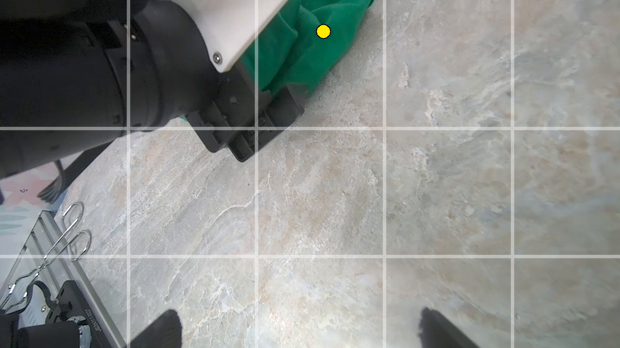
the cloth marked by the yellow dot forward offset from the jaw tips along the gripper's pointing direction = 21.7 cm
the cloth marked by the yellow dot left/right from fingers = 2.1 cm right
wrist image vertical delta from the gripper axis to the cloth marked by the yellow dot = 9.5 cm up
